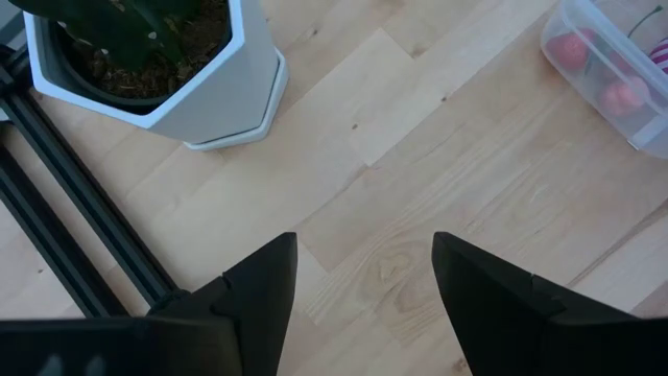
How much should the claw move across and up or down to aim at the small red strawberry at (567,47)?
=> Right: 17.0 centimeters; up: 7.2 centimeters.
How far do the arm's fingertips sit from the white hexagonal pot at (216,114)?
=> 17.4 centimeters.
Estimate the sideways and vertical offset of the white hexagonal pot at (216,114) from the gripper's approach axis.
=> Left: 9.5 centimeters; up: 2.5 centimeters.
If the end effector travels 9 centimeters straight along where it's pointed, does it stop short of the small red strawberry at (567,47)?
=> Yes.
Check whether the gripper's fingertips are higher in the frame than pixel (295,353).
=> Yes.
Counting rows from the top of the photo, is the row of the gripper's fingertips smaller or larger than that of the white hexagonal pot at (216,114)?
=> Larger.
